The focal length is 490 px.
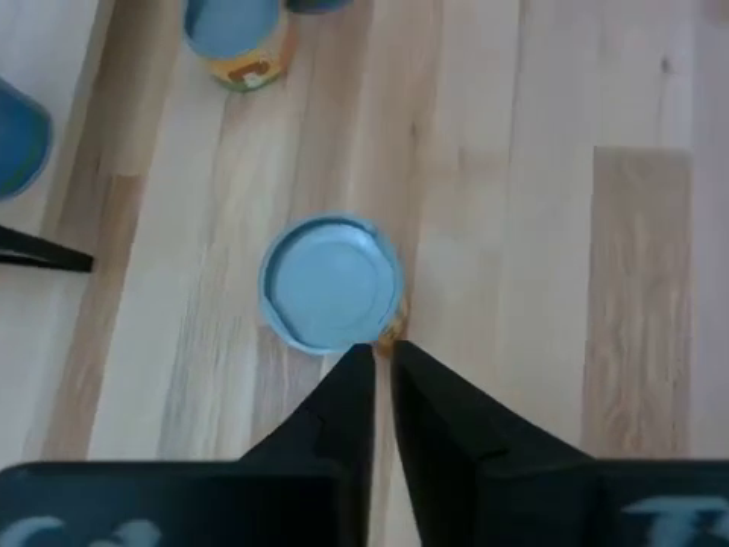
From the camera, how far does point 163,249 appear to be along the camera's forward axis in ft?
0.976

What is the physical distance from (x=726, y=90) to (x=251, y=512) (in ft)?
1.074

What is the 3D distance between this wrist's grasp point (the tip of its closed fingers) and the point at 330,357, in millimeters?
162

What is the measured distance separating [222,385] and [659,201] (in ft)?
0.831

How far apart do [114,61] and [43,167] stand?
0.369 ft

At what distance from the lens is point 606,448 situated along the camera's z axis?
240 millimetres

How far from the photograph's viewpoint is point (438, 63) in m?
0.298

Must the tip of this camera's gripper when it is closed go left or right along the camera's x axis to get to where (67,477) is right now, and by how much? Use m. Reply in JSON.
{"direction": "left", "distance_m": 0.024}

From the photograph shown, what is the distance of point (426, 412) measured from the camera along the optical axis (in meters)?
0.076

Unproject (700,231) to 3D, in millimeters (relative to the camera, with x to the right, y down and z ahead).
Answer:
(168, -21, 256)

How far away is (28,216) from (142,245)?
63 millimetres

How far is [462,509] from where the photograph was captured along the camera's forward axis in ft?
0.207

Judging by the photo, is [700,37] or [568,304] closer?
[568,304]

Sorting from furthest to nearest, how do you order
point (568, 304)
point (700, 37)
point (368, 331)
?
1. point (700, 37)
2. point (568, 304)
3. point (368, 331)

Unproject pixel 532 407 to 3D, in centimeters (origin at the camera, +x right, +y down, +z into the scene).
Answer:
(8.3, 6.7, 24.8)

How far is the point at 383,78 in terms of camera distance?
11.85 inches

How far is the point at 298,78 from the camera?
31.0 cm

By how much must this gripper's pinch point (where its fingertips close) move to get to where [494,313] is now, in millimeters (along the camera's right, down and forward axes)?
(64, 1, 152)

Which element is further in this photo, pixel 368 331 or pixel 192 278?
pixel 192 278

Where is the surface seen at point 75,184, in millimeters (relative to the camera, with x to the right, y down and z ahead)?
(-194, -60, 317)

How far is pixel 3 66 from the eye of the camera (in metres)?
0.289

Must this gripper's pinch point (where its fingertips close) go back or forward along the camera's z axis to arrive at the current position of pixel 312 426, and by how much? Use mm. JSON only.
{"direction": "back", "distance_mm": 43}

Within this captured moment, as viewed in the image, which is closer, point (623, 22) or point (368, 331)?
point (368, 331)

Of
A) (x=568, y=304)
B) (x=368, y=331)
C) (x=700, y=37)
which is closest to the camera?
(x=368, y=331)

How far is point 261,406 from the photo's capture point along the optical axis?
0.268 meters

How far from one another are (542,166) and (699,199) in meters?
0.078

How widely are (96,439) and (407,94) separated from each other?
27.4 cm
